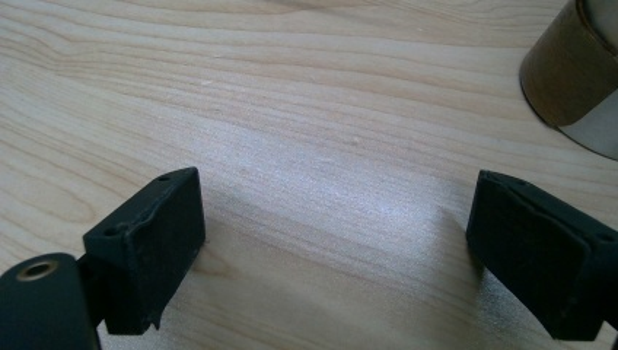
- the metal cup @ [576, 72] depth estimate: 4.0 inches
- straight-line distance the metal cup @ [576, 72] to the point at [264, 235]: 4.5 inches
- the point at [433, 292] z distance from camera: 3.6 inches
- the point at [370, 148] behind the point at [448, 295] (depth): 0.9 inches
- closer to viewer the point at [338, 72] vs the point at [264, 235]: the point at [264, 235]
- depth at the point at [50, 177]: 4.3 inches
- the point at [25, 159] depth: 4.4 inches
